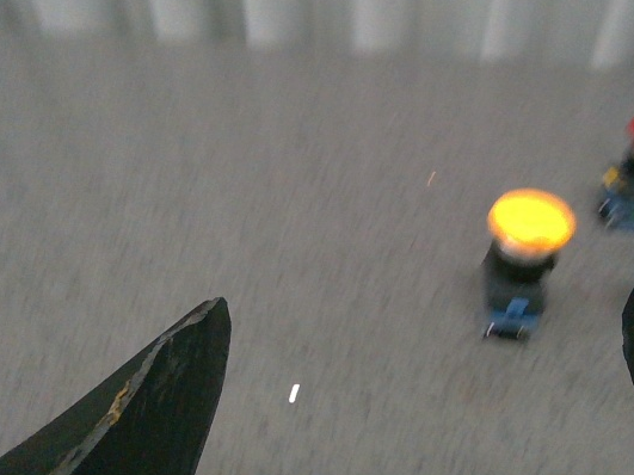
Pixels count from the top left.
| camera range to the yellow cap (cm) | 22.2 |
